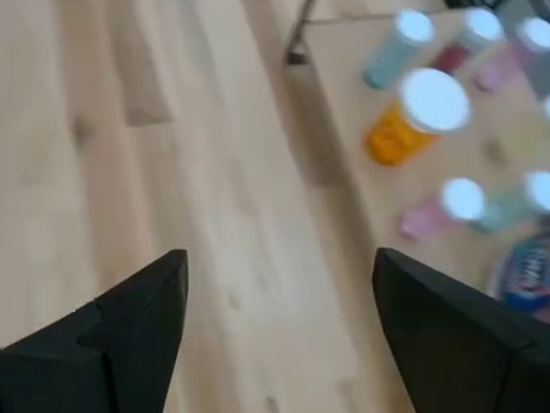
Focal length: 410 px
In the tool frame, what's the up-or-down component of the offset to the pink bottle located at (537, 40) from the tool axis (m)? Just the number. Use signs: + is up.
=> 0.06
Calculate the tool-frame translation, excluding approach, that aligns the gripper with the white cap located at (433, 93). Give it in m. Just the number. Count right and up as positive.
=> (0.11, 0.02)
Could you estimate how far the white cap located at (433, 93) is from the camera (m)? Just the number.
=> 0.26
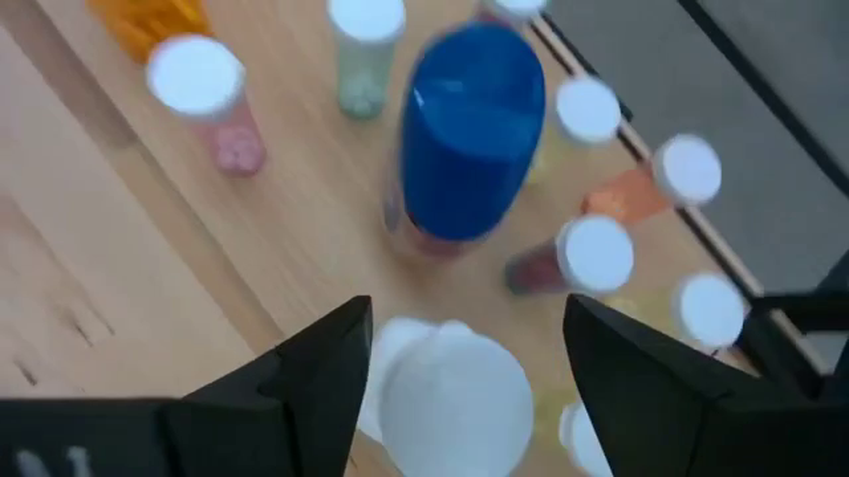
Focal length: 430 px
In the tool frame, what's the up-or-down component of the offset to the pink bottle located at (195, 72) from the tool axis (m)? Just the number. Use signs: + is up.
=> 0.06
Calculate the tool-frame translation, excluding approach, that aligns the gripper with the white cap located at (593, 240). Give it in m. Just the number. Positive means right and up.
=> (0.05, 0.00)
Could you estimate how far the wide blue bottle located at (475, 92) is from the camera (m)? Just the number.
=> 0.11
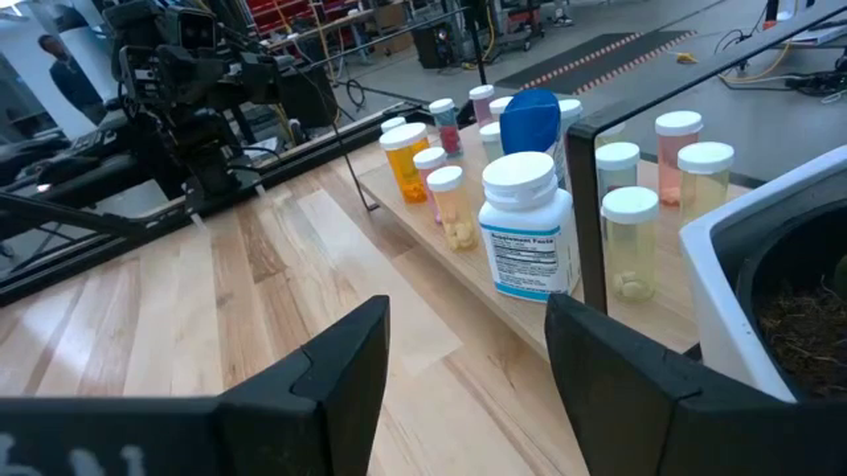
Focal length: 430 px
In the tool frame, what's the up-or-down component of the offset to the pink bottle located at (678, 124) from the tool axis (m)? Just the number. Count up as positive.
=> 0.03
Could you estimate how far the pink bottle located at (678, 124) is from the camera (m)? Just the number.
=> 0.27
